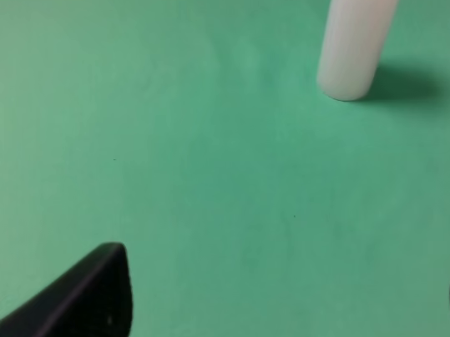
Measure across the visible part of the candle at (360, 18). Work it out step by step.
True size ≈ 4.4 cm
Endpoints: (330, 9), (388, 27)
Apparent size = √((388 − 330)² + (27 − 9)²) = 61 px
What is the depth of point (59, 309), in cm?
7.9
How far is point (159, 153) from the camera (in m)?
0.38
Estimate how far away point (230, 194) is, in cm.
36.0
